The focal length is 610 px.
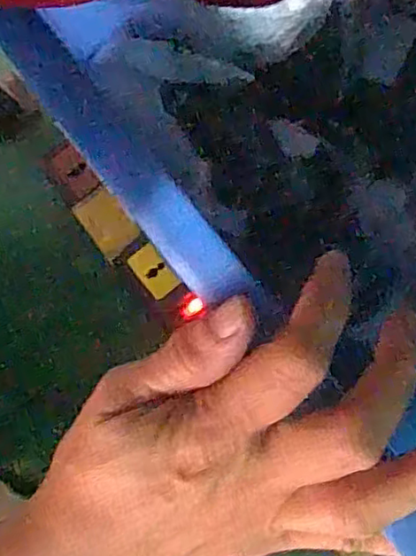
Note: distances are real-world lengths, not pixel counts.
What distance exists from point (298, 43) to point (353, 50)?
41 millimetres

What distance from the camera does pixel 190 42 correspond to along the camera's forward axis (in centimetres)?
39.9

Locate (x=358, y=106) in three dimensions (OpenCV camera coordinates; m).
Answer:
(0.109, -0.124, 0.429)

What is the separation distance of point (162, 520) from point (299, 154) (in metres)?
0.296

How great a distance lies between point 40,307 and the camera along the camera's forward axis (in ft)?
1.790

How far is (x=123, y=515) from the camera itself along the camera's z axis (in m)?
0.208

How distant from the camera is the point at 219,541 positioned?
0.211m

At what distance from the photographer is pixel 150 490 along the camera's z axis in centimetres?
20.1

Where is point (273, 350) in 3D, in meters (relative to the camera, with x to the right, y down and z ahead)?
(0.020, 0.022, 0.186)

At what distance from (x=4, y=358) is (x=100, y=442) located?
0.358 m

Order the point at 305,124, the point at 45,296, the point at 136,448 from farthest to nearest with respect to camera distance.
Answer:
1. the point at 45,296
2. the point at 305,124
3. the point at 136,448

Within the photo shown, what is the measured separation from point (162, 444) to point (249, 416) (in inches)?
1.15

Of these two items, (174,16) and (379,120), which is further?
(379,120)

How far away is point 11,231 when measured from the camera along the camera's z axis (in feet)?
1.818

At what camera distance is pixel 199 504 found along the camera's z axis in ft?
0.659

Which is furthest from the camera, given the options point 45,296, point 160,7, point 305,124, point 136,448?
point 45,296

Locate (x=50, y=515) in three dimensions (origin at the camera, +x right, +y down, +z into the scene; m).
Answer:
(-0.053, 0.080, 0.218)

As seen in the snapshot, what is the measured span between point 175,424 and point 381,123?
0.319 metres

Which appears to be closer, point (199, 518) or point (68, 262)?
point (199, 518)

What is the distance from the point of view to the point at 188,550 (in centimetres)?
21.5

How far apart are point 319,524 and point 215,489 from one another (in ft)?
0.112

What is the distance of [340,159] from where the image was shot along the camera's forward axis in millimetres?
436

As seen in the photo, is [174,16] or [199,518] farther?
[174,16]
